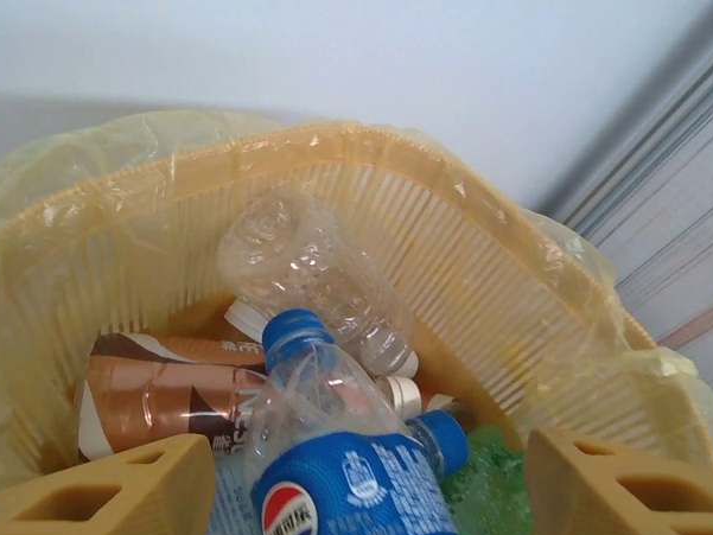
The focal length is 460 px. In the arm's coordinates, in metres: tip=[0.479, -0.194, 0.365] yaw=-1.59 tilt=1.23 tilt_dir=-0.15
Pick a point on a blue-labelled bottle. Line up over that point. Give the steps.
Blue-labelled bottle: at (355, 498)
Where the gripper would land: (295, 528)
Offset right in the picture ≈ 0.016 m
Offset up in the picture ≈ 0.006 m
Picture right, in the arm's axes = (cos(yaw), sin(yaw)) = (cos(-1.59), sin(-1.59)) = (-0.019, -1.000)
Picture up, in the arm's axes = (-sin(yaw), cos(yaw)) = (1.000, -0.019)
Move = offset right · picture right + offset up · picture up = 0.016 · (-0.019, -1.000) + 0.006 · (1.000, -0.019) = (0.006, -0.016) m
New position = tip + move = (0.479, -0.194) + (0.006, -0.016) = (0.485, -0.210) m
Length of the move = √(0.006² + (-0.016)²) = 0.017 m
Lined up before the move (within 0.02 m)? 0.017 < 0.02, so yes
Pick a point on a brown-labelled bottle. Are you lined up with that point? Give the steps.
Brown-labelled bottle: at (165, 397)
Where the gripper would land: (295, 528)
Offset right in the picture ≈ -0.050 m
Offset up in the picture ≈ 0.056 m
Picture right, in the arm's axes = (cos(yaw), sin(yaw)) = (cos(-1.59), sin(-1.59)) = (-0.019, -1.000)
Picture up, in the arm's axes = (-sin(yaw), cos(yaw)) = (1.000, -0.019)
Move = offset right · picture right + offset up · picture up = -0.050 · (-0.019, -1.000) + 0.056 · (1.000, -0.019) = (0.057, 0.049) m
New position = tip + move = (0.479, -0.194) + (0.057, 0.049) = (0.536, -0.145) m
Length of the move = √(0.057² + 0.049²) = 0.075 m
Lined up (within 0.02 m)? 0.075 ≥ 0.02, so no
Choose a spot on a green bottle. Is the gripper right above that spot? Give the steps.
Green bottle: at (491, 498)
Where the gripper would land: (295, 528)
Offset right in the picture ≈ 0.108 m
Offset up in the picture ≈ 0.037 m
Picture right, in the arm's axes = (cos(yaw), sin(yaw)) = (cos(-1.59), sin(-1.59)) = (-0.019, -1.000)
Picture up, in the arm's axes = (-sin(yaw), cos(yaw)) = (1.000, -0.019)
Move = offset right · picture right + offset up · picture up = 0.108 · (-0.019, -1.000) + 0.037 · (1.000, -0.019) = (0.035, -0.109) m
New position = tip + move = (0.479, -0.194) + (0.035, -0.109) = (0.514, -0.303) m
Length of the move = √(0.035² + (-0.109)²) = 0.114 m
Lined up (within 0.02 m)? 0.114 ≥ 0.02, so no
